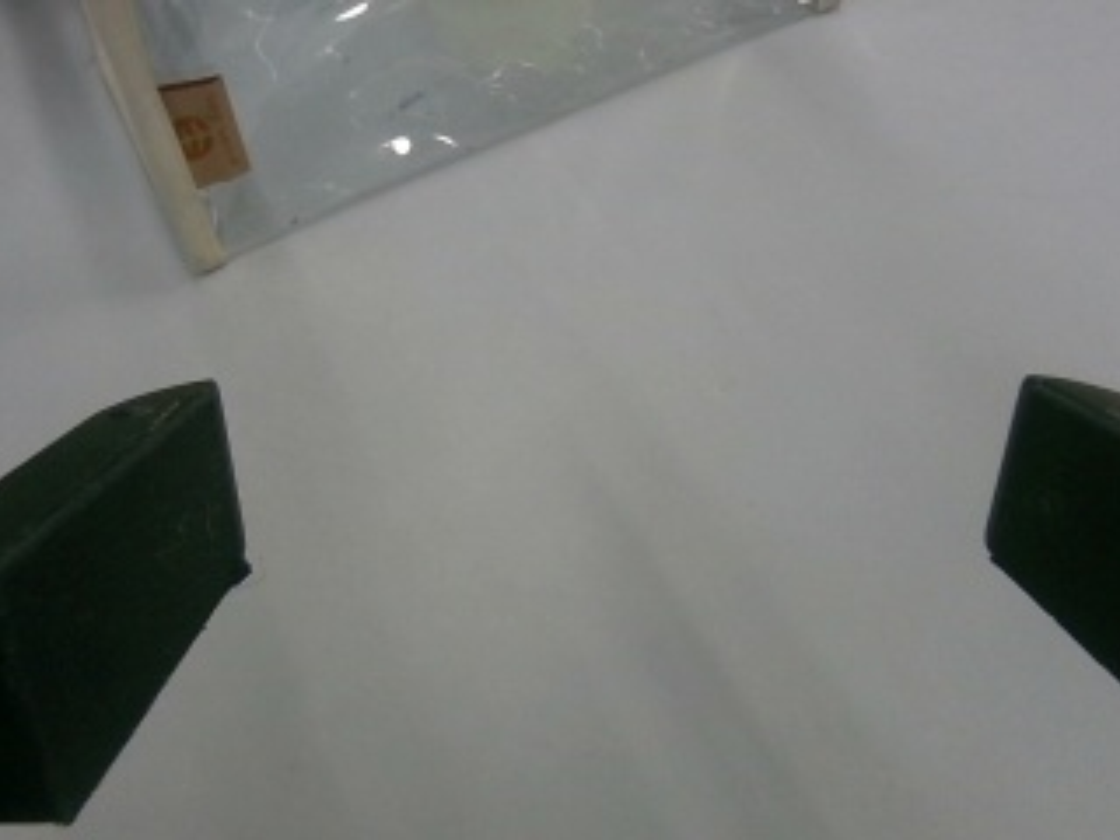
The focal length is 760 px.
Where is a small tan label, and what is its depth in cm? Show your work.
Position in the image: (204, 134)
Edge pixels: (190, 83), (222, 180)
Size in pixels = √((222 − 190)² + (180 − 83)²) = 102 px
Physical size ≈ 2.9 cm
Depth = focal length × physical size ÷ size in pixels = 760 × 2.9 ÷ 102 = 21.6 cm
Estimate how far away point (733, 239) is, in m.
0.240
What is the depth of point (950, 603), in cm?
18.6
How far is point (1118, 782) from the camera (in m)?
0.166
